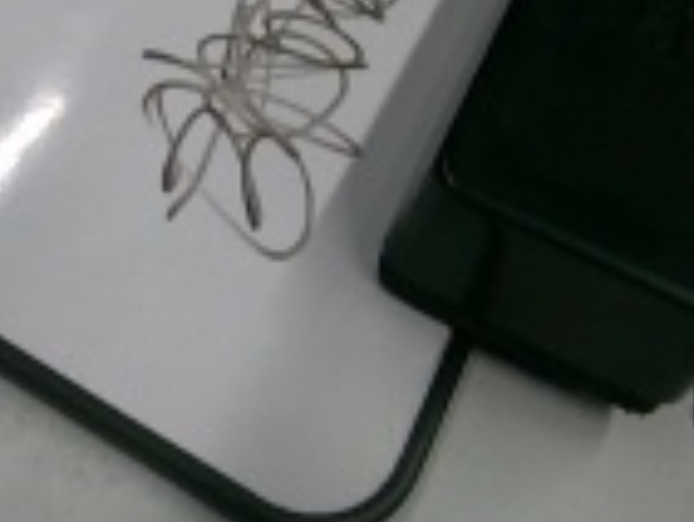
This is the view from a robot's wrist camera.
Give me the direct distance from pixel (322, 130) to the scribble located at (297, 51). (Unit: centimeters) 2.0 centimeters
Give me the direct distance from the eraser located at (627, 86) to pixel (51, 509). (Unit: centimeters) 11.3 centimeters
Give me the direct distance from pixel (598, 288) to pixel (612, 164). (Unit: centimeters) 2.0 centimeters
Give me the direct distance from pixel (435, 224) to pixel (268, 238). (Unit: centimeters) 3.0 centimeters
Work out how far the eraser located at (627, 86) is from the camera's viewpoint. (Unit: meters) 0.187 meters
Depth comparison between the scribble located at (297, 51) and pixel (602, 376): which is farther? the scribble located at (297, 51)
